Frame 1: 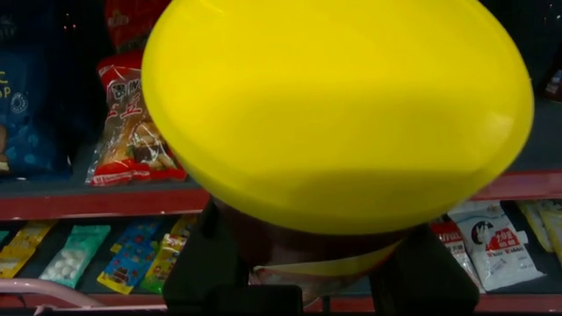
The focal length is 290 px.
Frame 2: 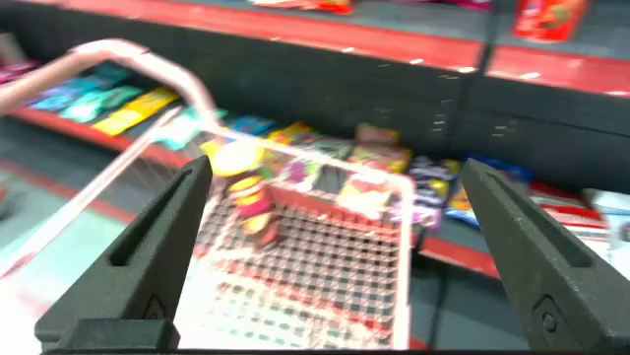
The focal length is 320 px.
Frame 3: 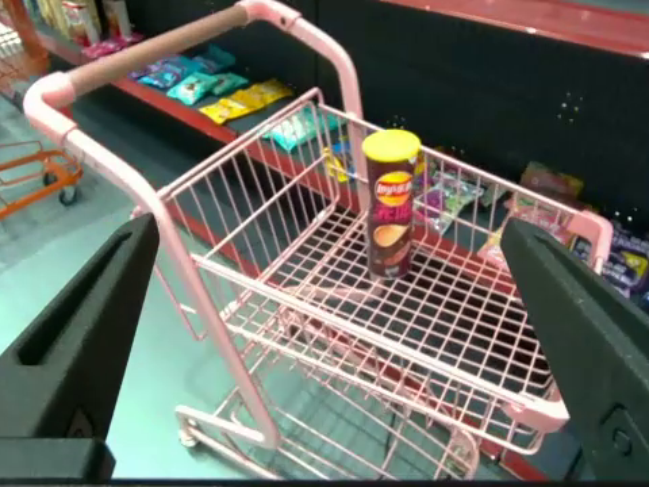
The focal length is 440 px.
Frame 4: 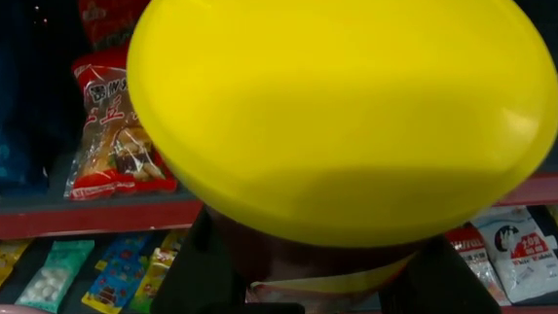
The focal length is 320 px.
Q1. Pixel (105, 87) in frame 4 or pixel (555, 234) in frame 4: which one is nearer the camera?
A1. pixel (105, 87) in frame 4

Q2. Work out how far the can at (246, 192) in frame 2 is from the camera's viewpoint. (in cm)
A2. 45.5

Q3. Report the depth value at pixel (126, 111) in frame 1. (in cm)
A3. 45.8

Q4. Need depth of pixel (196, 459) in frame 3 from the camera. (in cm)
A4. 96.5

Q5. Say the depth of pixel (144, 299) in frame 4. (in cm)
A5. 71.6

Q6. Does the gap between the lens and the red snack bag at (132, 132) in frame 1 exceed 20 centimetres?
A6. Yes

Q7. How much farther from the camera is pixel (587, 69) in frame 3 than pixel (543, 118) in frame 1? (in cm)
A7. 35.4

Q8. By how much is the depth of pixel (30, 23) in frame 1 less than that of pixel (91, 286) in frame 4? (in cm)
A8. 25.9

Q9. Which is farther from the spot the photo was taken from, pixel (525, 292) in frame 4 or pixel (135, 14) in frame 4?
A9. pixel (525, 292) in frame 4

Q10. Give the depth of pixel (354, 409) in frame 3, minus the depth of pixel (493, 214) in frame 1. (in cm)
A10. 32.1

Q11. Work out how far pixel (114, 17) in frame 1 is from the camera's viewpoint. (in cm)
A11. 52.8

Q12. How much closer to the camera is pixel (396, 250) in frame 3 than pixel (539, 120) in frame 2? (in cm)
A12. 11.8

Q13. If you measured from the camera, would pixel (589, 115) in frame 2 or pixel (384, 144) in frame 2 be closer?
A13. pixel (589, 115) in frame 2

